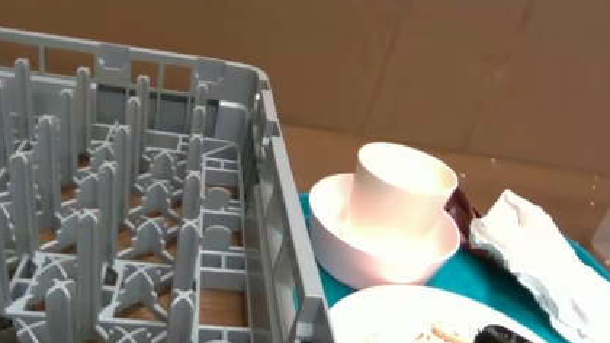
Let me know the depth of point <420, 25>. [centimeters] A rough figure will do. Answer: 58 centimetres.
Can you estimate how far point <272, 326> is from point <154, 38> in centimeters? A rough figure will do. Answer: 43 centimetres.
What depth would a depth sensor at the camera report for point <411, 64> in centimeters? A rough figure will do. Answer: 60 centimetres.
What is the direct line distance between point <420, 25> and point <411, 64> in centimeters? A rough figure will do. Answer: 5 centimetres.
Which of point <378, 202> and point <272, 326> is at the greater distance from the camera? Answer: Point <378, 202>.
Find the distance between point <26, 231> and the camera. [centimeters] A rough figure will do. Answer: 28 centimetres.
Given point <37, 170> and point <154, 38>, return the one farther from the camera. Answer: Point <154, 38>.
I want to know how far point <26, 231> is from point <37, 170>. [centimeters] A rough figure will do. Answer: 7 centimetres.
